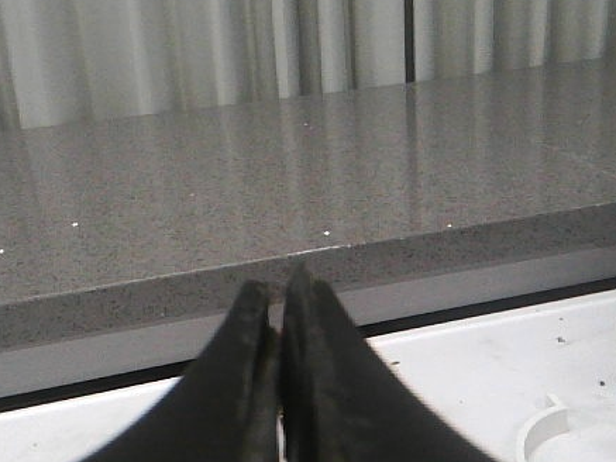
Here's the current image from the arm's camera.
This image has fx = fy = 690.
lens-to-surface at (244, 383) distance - 3.2 inches
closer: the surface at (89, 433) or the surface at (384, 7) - the surface at (89, 433)
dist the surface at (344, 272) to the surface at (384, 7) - 29.4 inches
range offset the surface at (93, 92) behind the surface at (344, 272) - 21.4 inches
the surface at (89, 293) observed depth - 22.3 inches
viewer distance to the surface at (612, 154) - 30.8 inches
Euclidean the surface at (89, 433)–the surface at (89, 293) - 4.2 inches
